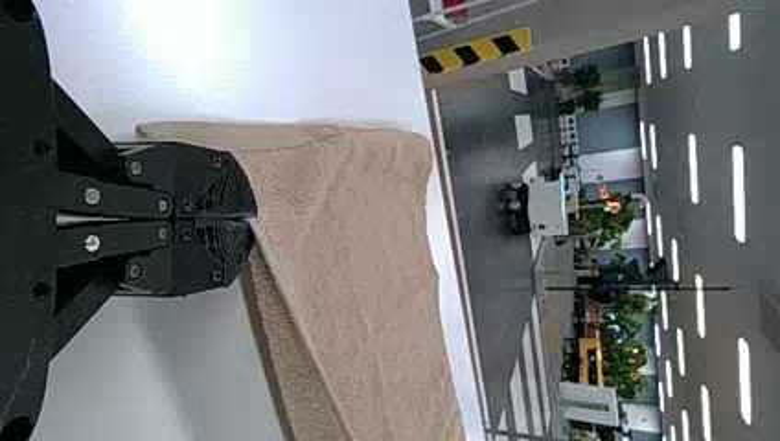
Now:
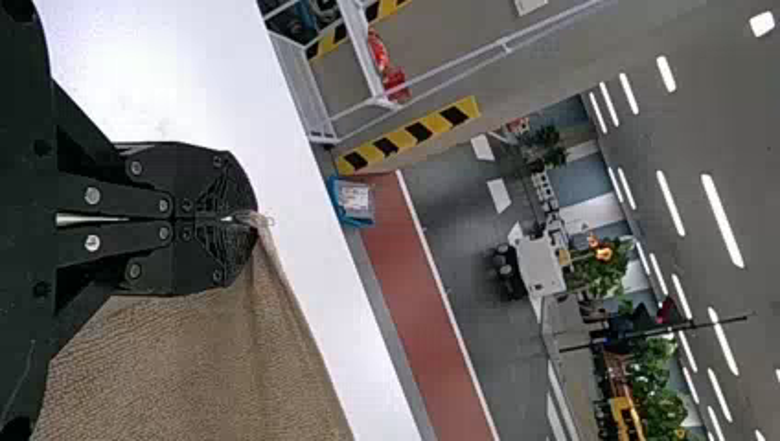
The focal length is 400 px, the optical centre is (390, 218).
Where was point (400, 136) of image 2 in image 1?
[446, 57]
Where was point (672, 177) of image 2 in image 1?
[702, 142]
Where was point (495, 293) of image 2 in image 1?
[500, 225]
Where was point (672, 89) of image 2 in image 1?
[735, 48]
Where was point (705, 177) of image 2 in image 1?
[737, 149]
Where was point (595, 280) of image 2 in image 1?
[596, 230]
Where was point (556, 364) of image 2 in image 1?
[540, 300]
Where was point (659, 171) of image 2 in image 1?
[692, 134]
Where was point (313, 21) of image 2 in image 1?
out of view
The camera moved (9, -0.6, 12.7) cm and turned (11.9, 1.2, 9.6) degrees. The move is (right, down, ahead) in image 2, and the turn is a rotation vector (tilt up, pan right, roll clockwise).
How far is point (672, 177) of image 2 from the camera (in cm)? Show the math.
In image 1: (702, 142)
Lens distortion: small
Corrected for the turn = (702, 142) rotated by (-11.9, -1.2, -9.6) degrees = (670, 178)
Parallax in x = 670 - 672 = -2 px, too small to triangulate
Depth by eye ≈ 655.4 cm
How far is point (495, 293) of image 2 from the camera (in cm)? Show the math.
In image 1: (500, 225)
Lens distortion: small
Corrected for the turn = (500, 225) rotated by (-11.9, -1.2, -9.6) degrees = (500, 291)
Parallax in x = 500 - 495 = 5 px, too small to triangulate
Depth by eye ≈ 455.0 cm
